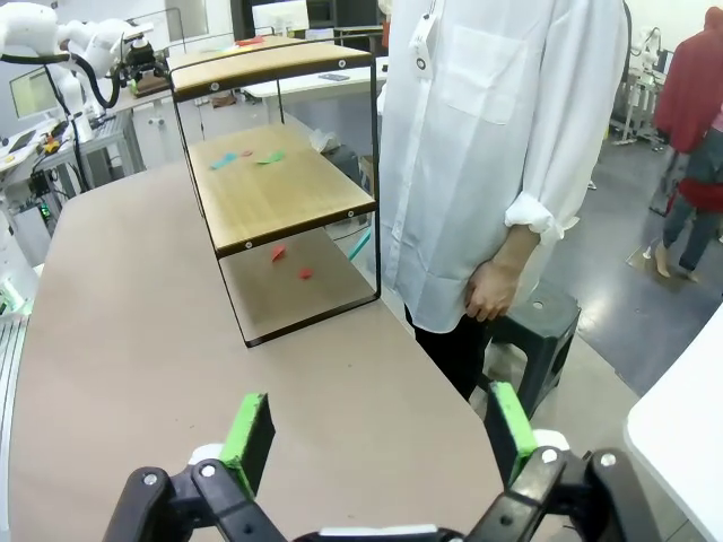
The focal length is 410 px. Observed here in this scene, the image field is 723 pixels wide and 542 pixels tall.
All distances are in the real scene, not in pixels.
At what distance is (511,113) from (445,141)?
11.1 centimetres

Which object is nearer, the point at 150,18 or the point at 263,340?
the point at 263,340

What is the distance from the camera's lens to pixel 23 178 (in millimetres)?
1775

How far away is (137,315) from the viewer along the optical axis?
58.6 cm

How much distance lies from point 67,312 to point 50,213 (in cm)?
206.0

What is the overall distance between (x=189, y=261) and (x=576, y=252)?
6.772 feet

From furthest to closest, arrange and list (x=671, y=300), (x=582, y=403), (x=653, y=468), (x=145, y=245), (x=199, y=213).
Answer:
(x=671, y=300), (x=582, y=403), (x=199, y=213), (x=145, y=245), (x=653, y=468)

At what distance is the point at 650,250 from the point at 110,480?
268.0 centimetres

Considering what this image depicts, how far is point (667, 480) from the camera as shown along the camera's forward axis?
0.335 meters

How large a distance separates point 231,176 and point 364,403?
37.8 centimetres

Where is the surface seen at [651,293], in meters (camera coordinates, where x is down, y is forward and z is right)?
(0.062, 1.775, 1.526)

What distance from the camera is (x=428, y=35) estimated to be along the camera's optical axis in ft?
1.723

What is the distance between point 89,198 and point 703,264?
307.5 cm

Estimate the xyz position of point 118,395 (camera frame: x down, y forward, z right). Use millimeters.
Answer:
(154, 467, -329)

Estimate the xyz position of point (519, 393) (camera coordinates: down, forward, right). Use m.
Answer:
(0.372, 1.250, 0.521)

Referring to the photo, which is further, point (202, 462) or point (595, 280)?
point (595, 280)

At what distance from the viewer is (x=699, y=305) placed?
1.669 meters

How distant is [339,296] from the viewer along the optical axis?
23.96 inches

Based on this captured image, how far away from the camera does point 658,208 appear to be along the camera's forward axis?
7.836 ft

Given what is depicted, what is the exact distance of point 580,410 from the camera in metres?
1.319

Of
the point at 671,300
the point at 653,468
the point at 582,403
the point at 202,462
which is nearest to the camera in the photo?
the point at 202,462

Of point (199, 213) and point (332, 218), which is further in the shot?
point (199, 213)

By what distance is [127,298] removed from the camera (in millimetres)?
619
